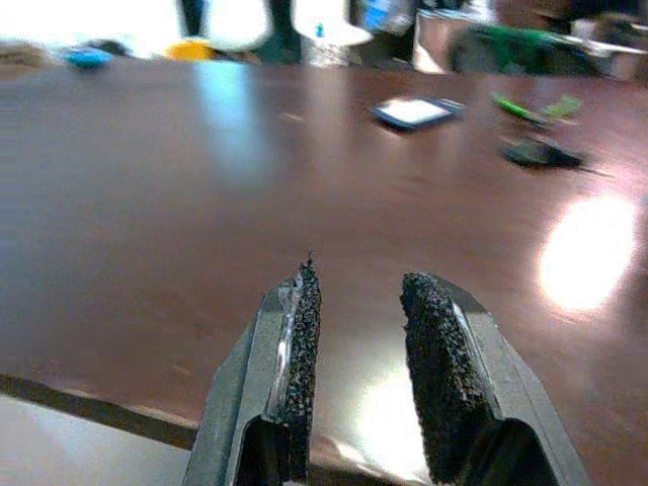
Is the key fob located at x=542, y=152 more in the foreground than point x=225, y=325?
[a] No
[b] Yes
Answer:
a
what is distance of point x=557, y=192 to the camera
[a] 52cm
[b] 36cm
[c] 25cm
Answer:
b
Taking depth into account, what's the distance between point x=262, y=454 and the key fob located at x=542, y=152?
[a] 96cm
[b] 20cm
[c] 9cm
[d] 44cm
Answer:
d
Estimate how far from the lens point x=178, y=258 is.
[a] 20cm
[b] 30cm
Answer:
b
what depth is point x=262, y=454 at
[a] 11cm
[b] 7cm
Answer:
b
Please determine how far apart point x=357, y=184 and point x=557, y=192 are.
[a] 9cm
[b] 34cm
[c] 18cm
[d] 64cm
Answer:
c
